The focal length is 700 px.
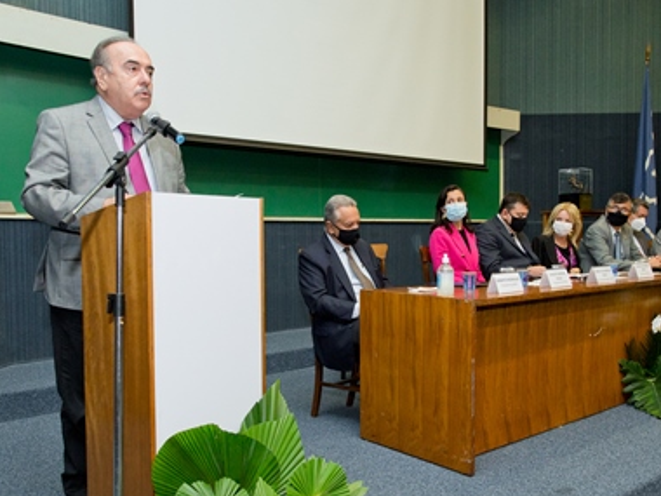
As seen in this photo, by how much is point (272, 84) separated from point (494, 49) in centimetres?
315

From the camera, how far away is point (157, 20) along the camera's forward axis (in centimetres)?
416

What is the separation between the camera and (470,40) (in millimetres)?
5988

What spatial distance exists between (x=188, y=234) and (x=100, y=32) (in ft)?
10.1

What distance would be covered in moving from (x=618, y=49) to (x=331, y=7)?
3.27m

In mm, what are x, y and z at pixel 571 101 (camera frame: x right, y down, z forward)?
(2362, -1427, 6780)

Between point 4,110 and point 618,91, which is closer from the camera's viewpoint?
point 4,110

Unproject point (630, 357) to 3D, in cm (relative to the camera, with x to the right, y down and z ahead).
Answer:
(142, 52, 322)

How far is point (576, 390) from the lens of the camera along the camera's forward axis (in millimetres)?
2914

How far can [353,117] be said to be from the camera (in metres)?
5.20

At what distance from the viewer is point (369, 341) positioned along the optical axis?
2.74 meters

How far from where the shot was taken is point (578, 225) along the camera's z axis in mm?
4360

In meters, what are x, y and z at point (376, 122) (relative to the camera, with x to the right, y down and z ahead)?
(0.36, -0.95, 5.35)

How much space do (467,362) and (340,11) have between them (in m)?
3.45

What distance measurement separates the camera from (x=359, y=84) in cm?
522

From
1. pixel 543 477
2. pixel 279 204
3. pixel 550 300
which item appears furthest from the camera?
pixel 279 204

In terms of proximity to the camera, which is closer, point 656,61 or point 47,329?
point 47,329

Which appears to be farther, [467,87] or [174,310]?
[467,87]

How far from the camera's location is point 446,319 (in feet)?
7.91

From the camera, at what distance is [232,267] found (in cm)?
164

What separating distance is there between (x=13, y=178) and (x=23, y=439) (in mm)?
1692

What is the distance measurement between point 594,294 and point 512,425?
73 cm

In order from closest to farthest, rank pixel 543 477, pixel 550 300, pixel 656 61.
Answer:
1. pixel 543 477
2. pixel 550 300
3. pixel 656 61
